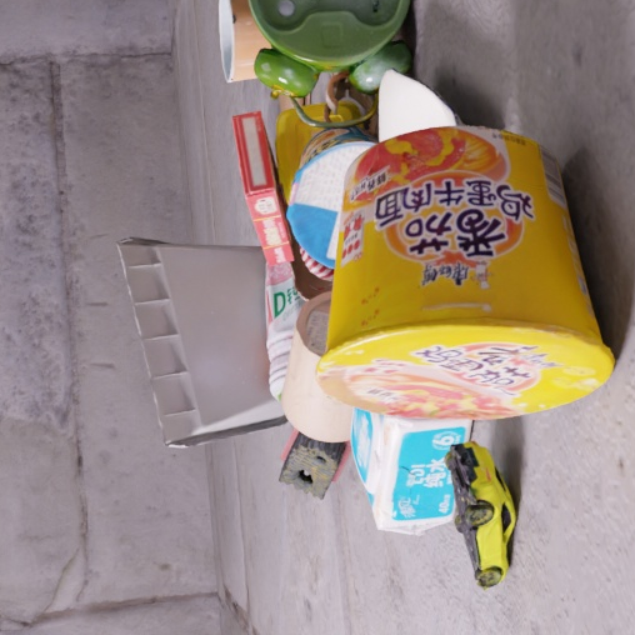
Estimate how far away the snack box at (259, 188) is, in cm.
96.6
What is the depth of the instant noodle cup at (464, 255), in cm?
56.0
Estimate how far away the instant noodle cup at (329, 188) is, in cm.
86.3
